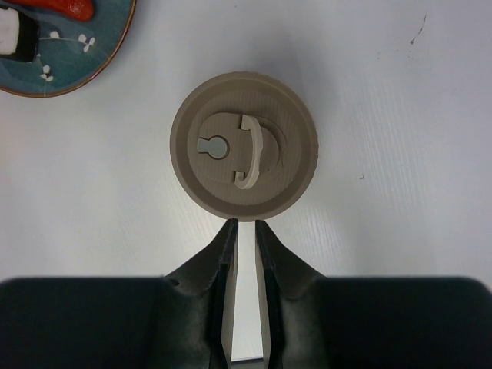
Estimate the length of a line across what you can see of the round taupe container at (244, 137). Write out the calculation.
Actual span ≈ 11.2 cm
Edges: (171, 134), (316, 158)
Apparent span = sqrt((316 - 171)^2 + (158 - 134)^2) = 147 px
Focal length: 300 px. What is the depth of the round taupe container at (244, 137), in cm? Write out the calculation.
Distance = focal length * actual span / apparent span = 300 * 11.2 / 147 = 22.9 cm
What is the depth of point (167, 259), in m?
0.338
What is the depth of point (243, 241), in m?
0.319
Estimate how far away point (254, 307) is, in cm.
33.9
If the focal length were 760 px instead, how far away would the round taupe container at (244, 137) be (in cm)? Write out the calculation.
Distance = focal length * actual span / apparent span = 760 * 11.2 / 147 = 57.9 cm
